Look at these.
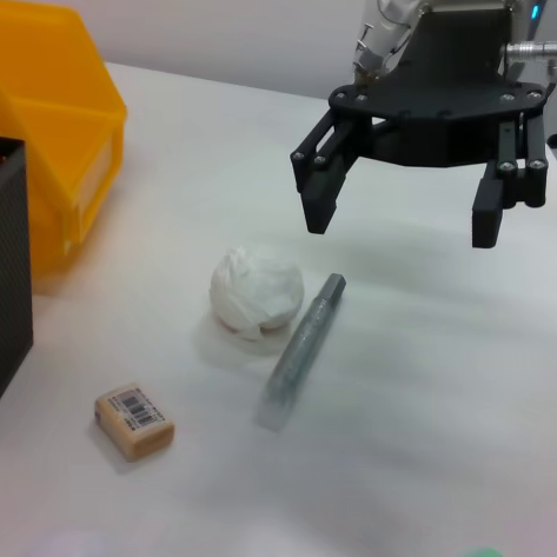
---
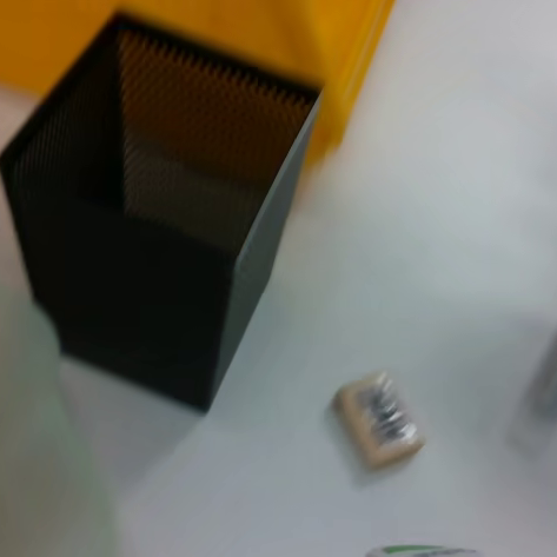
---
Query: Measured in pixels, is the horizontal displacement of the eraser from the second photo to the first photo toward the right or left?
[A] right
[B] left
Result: B
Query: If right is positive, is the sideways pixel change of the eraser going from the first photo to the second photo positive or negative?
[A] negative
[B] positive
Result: B
